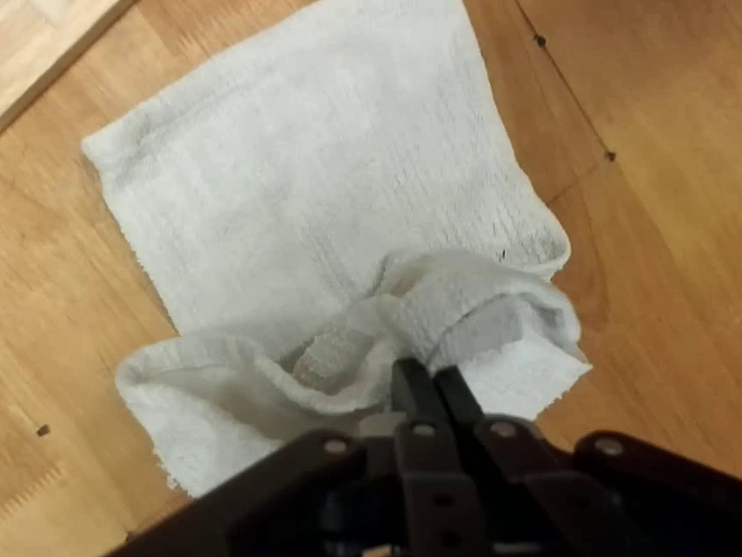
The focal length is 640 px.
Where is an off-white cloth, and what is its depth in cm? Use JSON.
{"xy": [341, 228], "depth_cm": 31.3}
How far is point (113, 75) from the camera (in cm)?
28.5
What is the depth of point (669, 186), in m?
0.341
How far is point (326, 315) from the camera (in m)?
0.316
